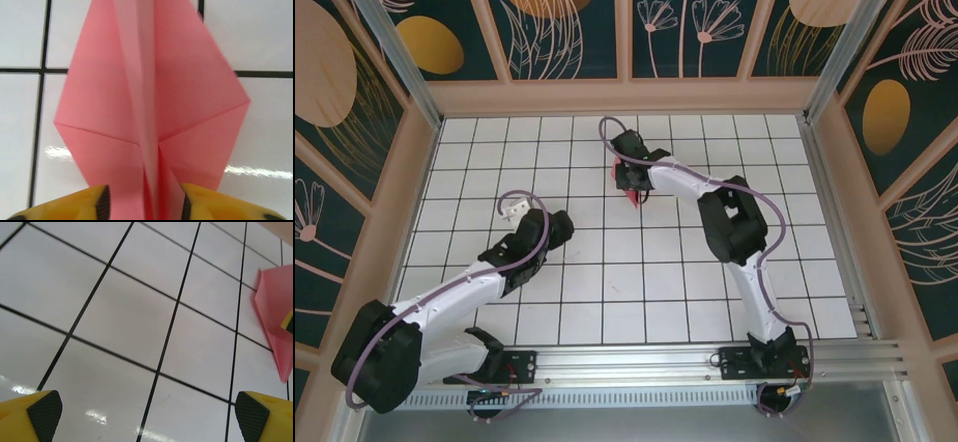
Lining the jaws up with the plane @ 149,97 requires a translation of 4 mm to the right and 32 mm up.
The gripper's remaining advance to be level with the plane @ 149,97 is 41 mm.
